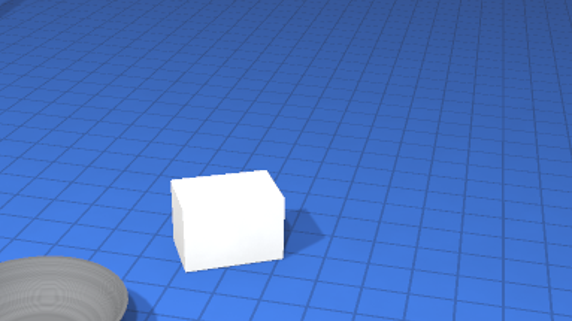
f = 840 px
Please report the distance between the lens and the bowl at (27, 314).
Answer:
730 millimetres.
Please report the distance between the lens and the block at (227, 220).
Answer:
790 millimetres.
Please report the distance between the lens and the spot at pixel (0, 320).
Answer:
719 millimetres.
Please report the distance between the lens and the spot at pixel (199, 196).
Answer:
795 millimetres.
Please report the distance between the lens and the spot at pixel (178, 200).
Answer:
792 millimetres.
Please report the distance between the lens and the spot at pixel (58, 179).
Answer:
974 millimetres.
